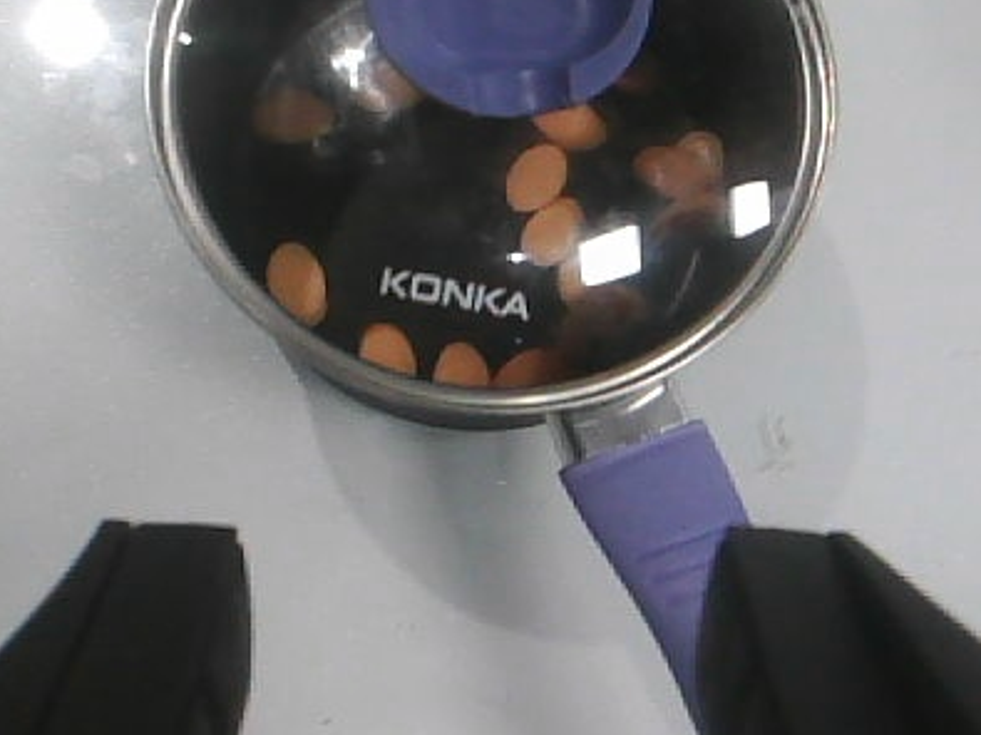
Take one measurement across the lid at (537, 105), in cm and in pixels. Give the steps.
True size ≈ 16.9 cm
Opposite edges: (155, 105), (830, 105)
Size in pixels = 830 - 155 = 675 px
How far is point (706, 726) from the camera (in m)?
0.12
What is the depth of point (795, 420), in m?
0.38
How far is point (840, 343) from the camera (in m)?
0.39
